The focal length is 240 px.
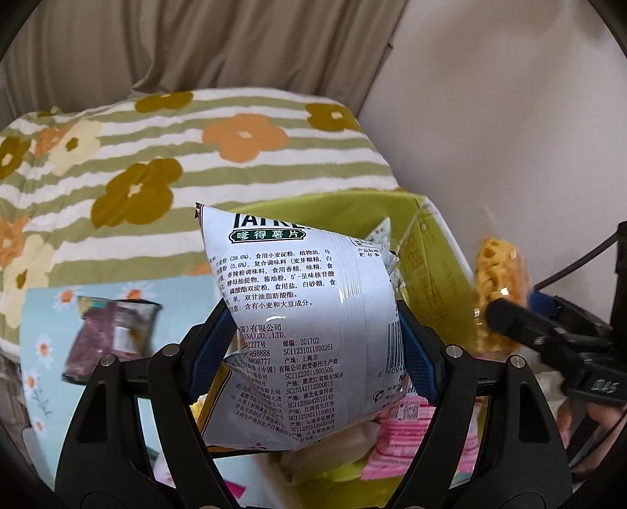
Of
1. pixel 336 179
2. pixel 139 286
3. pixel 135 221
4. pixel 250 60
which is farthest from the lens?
pixel 250 60

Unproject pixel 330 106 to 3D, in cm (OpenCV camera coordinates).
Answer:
(8.1, -63.1, 100.2)

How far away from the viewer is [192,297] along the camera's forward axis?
0.909ft

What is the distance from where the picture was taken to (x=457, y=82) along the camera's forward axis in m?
0.62

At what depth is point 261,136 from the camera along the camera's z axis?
29.94 inches

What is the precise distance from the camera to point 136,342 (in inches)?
7.49

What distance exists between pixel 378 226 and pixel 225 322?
0.795 feet

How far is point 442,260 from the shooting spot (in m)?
0.26

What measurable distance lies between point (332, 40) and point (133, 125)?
0.99 metres

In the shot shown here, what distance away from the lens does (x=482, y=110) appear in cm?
56.1

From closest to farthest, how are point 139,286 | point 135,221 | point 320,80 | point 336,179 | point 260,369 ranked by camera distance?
point 260,369 < point 139,286 < point 135,221 < point 336,179 < point 320,80

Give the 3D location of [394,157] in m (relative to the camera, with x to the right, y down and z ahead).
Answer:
(0.374, -0.386, 1.025)

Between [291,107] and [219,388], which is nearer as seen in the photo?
[219,388]

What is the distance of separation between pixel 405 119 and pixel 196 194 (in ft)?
2.94

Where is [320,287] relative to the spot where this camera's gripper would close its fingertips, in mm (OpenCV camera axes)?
(3, -19, -48)

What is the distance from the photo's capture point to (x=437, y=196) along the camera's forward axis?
2.708ft

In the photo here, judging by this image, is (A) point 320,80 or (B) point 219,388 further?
(A) point 320,80

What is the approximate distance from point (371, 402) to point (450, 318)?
0.22 metres

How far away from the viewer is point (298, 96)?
977 millimetres

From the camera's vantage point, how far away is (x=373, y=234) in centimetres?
28.0

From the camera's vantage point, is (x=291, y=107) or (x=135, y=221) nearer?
(x=135, y=221)

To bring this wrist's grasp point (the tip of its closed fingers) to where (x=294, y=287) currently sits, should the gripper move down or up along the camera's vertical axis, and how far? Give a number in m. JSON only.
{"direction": "up", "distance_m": 0.019}

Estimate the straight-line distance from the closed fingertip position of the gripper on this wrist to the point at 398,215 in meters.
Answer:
0.21

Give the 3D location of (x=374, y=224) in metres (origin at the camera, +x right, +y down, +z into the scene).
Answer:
(0.076, -0.021, 0.296)

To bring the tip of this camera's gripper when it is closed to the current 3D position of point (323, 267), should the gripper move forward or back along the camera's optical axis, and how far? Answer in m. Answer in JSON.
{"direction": "back", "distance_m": 0.044}

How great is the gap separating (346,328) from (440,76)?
3.342ft

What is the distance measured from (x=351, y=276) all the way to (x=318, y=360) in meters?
0.03
